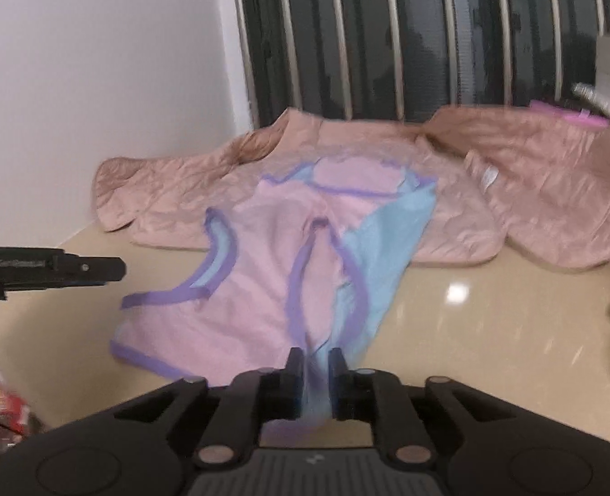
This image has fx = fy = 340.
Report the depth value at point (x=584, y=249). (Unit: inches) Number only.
10.7
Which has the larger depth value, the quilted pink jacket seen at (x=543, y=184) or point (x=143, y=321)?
quilted pink jacket seen at (x=543, y=184)
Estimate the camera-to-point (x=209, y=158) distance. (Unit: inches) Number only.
25.4
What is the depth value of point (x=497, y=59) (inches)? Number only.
24.8
